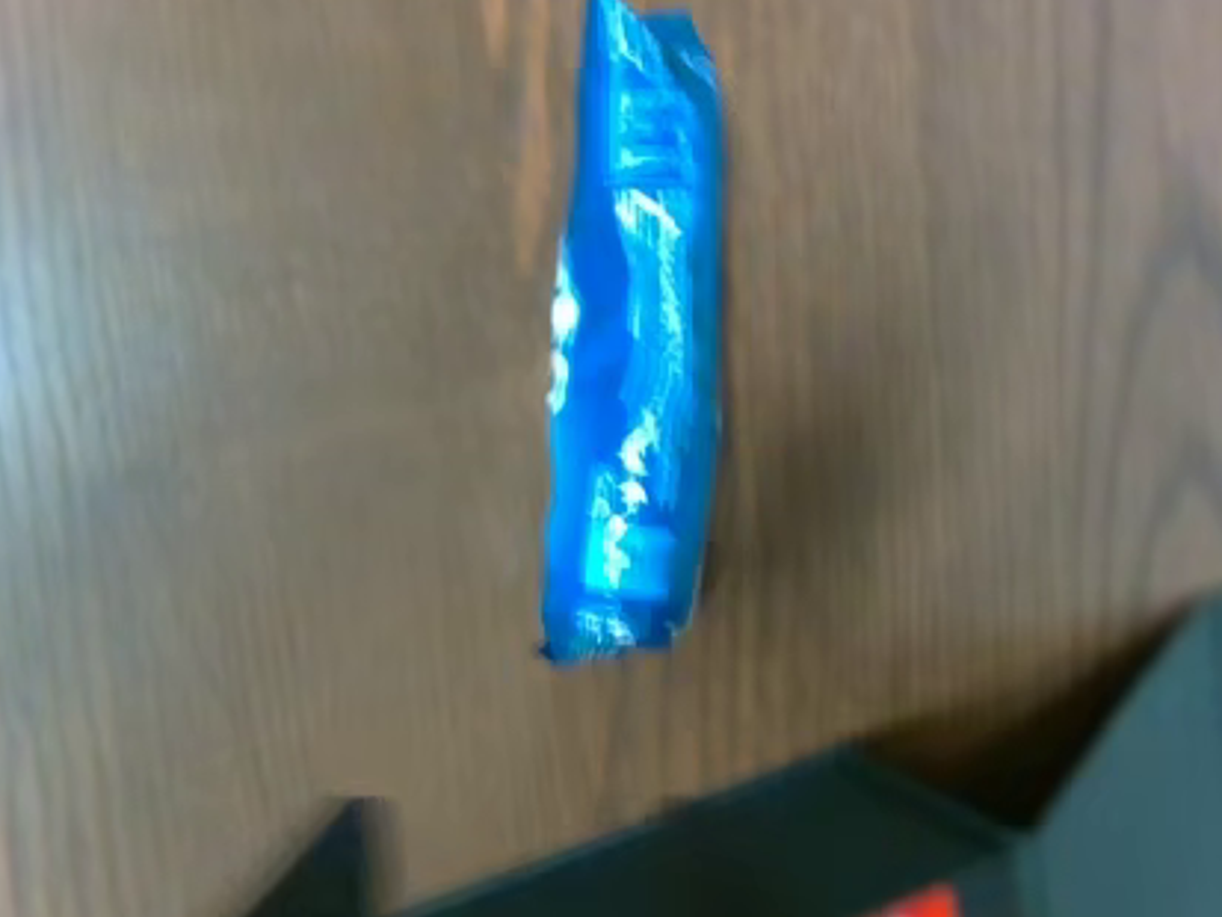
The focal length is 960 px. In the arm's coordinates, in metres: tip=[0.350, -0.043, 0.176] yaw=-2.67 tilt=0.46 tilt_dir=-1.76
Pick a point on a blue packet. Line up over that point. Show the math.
Blue packet: pixel (637, 273)
Where the gripper would land: (312, 563)
Offset right in the picture ≈ 0.082 m
Offset up in the picture ≈ 0.081 m
Picture right, in the arm's axes = (cos(yaw), sin(yaw)) = (cos(-2.67), sin(-2.67)) = (-0.891, -0.454)
Picture up, in the arm's axes = (-sin(yaw), cos(yaw)) = (0.454, -0.891)
Move = offset right × picture right + offset up × picture up = 0.082 × (-0.891, -0.454) + 0.081 × (0.454, -0.891) = (-0.036, -0.109) m
New position = tip + move = (0.350, -0.043) + (-0.036, -0.109) = (0.314, -0.152) m
Distance to move = √((-0.036)² + (-0.109)²) = 0.115 m
Lined up to begin with (within 0.02 m)? 0.115 ≥ 0.02, so no
